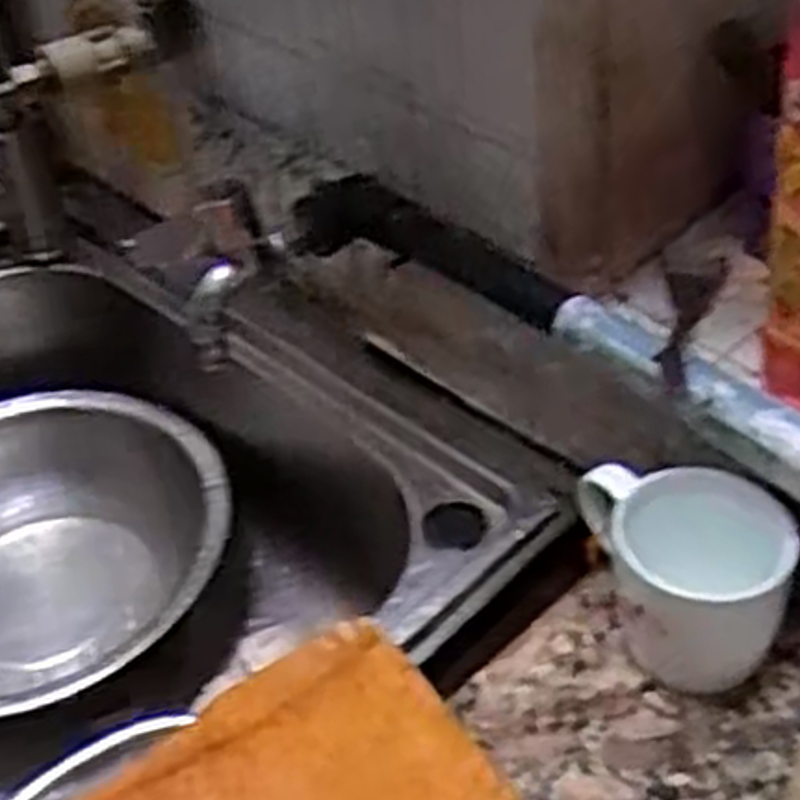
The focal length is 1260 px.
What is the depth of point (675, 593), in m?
0.560
